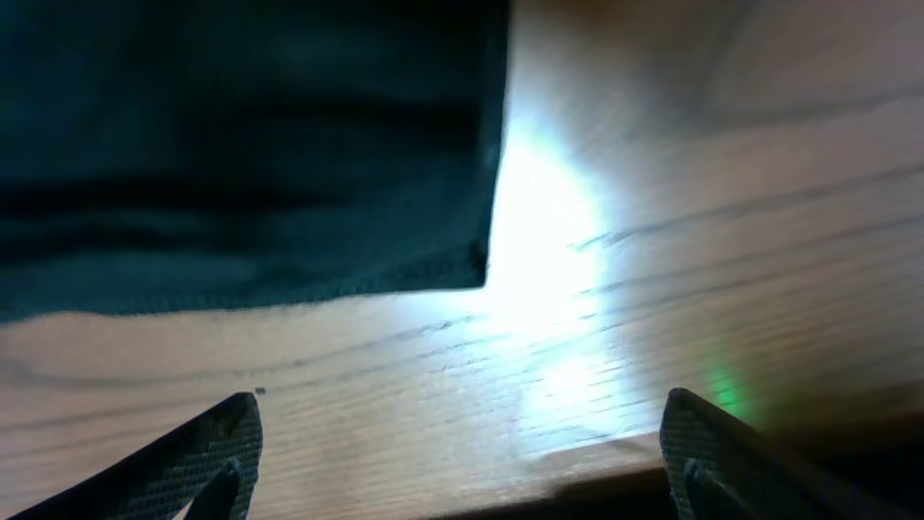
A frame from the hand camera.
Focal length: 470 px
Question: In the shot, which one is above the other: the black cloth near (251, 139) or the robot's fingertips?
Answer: the black cloth near (251, 139)

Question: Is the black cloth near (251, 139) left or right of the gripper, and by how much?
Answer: 5.0 cm to the left

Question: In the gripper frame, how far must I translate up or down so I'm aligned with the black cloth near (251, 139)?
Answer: 5.0 cm up

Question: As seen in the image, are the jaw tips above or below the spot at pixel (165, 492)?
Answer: above

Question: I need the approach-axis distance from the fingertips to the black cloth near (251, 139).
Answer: 4.3 cm

